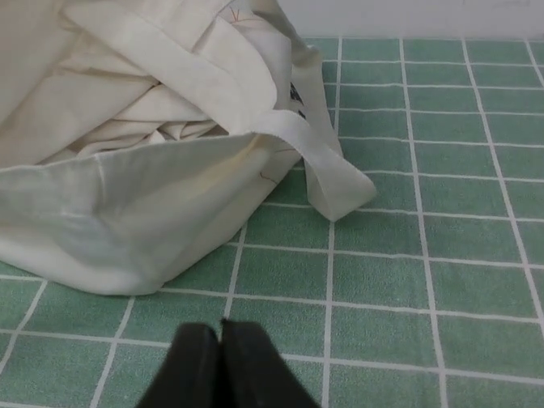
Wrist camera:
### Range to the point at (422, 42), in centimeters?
About 60.7 centimeters.

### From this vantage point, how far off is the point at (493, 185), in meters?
About 0.447 meters.

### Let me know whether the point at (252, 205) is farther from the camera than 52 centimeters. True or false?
False.

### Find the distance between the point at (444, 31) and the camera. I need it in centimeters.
About 62.2 centimeters.

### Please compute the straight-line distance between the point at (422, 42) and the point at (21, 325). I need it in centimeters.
About 40.5 centimeters.

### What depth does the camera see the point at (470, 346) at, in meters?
About 0.346 meters.

